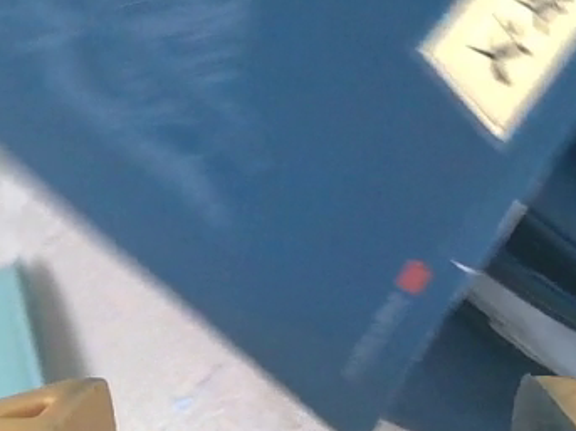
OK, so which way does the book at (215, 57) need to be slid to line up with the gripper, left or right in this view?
right
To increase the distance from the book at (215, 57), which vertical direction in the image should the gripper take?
down
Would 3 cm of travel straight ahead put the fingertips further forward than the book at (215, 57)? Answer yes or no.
no
